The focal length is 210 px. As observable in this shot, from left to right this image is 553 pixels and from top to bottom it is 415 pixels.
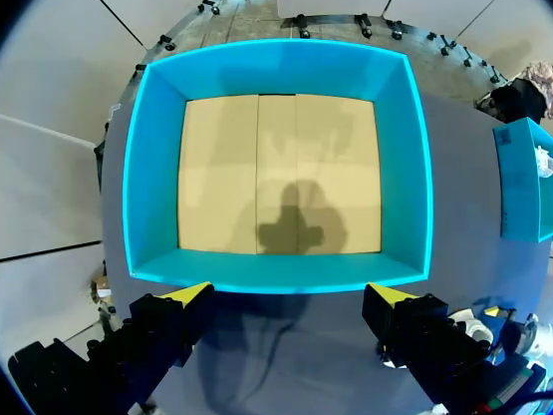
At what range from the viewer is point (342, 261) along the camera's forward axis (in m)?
0.287

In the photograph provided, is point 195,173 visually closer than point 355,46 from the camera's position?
No

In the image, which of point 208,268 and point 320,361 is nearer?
point 208,268

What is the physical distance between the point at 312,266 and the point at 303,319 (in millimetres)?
145

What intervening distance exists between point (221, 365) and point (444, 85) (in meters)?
2.054

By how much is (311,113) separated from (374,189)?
0.170m

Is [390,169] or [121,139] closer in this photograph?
[390,169]

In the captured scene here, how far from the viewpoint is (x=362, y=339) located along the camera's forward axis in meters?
0.336

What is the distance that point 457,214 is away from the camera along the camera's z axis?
0.323 metres

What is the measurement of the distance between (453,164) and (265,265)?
428mm

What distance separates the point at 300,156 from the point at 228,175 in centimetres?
12.3

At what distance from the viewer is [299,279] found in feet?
0.740

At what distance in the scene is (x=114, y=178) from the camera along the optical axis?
14.30 inches

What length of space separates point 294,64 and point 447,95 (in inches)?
64.65

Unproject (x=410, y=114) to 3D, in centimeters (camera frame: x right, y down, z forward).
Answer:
(17.1, -12.1, 21.3)

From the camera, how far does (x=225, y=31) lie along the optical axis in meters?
1.156

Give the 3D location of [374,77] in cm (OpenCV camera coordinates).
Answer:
(14.7, -20.2, 25.4)

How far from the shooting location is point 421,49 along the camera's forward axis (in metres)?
1.049

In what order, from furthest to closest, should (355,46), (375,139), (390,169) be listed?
(375,139) > (390,169) > (355,46)

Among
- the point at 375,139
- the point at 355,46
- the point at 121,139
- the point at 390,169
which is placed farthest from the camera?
the point at 121,139

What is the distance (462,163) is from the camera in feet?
1.053

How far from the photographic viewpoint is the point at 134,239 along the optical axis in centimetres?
22.6

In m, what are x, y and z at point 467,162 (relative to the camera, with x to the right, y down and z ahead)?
(0.429, -0.103, 0.320)
